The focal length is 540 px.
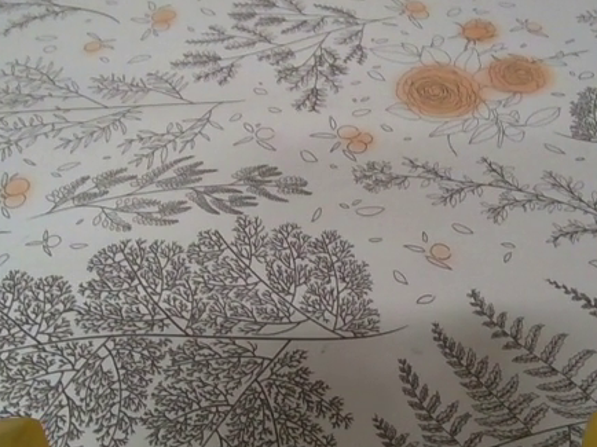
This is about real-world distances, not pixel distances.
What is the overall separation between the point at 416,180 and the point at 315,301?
7.0 cm

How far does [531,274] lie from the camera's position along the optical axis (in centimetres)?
19.3

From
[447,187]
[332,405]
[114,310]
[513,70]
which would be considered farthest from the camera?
[513,70]

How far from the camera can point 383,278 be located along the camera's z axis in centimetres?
19.4

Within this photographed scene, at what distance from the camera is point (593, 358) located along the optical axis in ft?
0.567

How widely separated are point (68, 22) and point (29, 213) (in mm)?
137

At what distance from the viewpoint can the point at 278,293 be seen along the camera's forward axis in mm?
192

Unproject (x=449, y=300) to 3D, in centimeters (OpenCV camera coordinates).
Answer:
(5.3, 2.7, 18.7)

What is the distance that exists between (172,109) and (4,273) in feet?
0.337

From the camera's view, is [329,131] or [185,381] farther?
[329,131]

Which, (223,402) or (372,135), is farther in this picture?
(372,135)

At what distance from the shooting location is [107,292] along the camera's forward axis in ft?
0.639

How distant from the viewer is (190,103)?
0.256 metres

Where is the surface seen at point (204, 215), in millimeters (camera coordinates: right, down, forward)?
(-37, -3, 215)

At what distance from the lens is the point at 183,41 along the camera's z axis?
28.6 centimetres

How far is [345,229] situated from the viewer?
0.683 feet

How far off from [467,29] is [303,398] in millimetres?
215

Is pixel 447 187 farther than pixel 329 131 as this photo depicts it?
No

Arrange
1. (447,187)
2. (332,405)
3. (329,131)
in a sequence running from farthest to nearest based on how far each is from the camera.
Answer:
(329,131), (447,187), (332,405)

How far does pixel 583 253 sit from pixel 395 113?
0.101 m

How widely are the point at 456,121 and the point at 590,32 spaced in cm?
10.6

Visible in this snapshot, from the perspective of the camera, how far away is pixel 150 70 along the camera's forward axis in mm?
272

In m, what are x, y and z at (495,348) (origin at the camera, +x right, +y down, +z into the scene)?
(0.066, 0.042, 0.176)
